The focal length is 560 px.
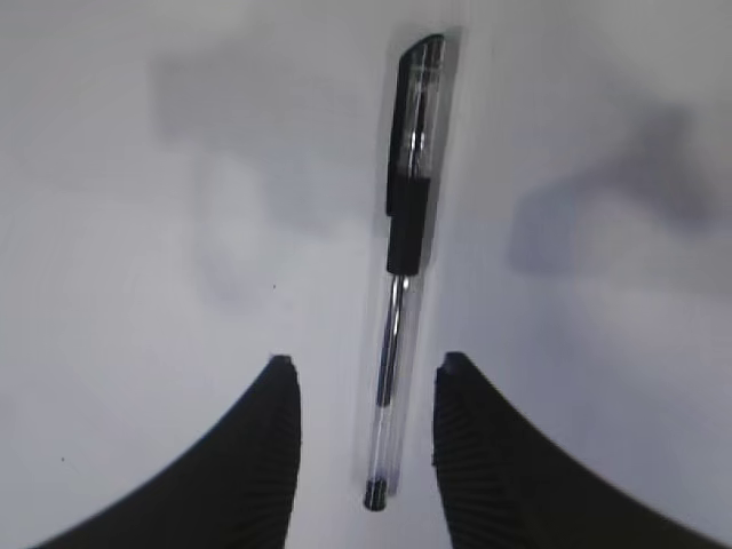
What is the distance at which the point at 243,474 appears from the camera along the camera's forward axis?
7.5cm

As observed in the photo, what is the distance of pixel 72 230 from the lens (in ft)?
0.68

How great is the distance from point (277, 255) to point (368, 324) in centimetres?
3.9

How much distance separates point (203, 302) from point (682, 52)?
0.547ft

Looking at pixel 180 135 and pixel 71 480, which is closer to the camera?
pixel 180 135

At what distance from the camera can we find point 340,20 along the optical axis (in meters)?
0.17

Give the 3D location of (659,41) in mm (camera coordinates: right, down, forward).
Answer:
(76, -55, 148)

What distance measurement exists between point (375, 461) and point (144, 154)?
5.24 inches

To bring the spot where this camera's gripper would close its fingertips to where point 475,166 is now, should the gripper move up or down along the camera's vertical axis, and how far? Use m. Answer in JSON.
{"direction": "up", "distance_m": 0.051}

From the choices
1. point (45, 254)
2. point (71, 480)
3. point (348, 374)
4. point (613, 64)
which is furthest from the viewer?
point (71, 480)

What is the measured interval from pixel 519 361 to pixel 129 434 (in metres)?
0.15

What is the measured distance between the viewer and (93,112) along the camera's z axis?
19.6 cm

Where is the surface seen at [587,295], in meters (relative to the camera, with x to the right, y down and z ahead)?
(0.065, 0.013, 0.167)

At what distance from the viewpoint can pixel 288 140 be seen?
0.18 metres

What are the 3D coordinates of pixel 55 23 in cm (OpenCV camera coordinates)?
(-10.7, -7.8, 19.3)

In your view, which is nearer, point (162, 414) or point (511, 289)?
point (511, 289)

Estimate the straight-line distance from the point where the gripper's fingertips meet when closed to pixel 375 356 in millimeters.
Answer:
68

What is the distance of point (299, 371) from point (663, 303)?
118 mm

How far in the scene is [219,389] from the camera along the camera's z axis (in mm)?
208

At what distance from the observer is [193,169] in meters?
0.19

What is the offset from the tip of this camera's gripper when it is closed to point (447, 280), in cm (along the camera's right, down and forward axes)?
(2.6, -1.7, 5.6)

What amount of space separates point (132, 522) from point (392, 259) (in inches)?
4.68

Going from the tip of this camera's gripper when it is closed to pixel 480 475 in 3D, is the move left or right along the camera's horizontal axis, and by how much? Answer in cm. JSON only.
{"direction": "right", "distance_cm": 1.8}

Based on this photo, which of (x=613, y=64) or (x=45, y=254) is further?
(x=45, y=254)

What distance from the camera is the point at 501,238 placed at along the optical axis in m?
0.17

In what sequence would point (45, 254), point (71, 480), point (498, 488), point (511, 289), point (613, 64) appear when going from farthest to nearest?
point (71, 480)
point (45, 254)
point (511, 289)
point (613, 64)
point (498, 488)

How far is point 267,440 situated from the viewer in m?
0.09
